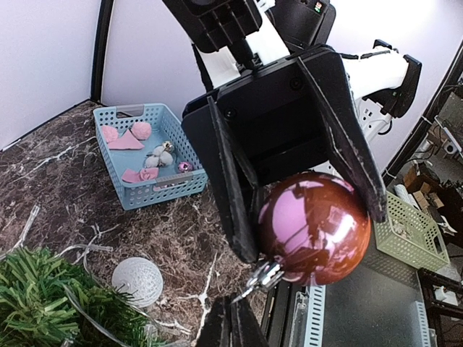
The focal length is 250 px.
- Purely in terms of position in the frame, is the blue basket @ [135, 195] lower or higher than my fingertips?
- In the frame, the blue basket @ [135, 195] appears higher than the fingertips.
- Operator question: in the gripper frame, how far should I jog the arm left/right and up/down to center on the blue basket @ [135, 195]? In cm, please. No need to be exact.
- Shift 17 cm to the left and 13 cm down.
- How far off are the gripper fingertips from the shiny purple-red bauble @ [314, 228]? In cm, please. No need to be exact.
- Around 5 cm, I'd say.
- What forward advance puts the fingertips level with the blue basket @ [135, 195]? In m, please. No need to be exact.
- Estimated 0.33 m.
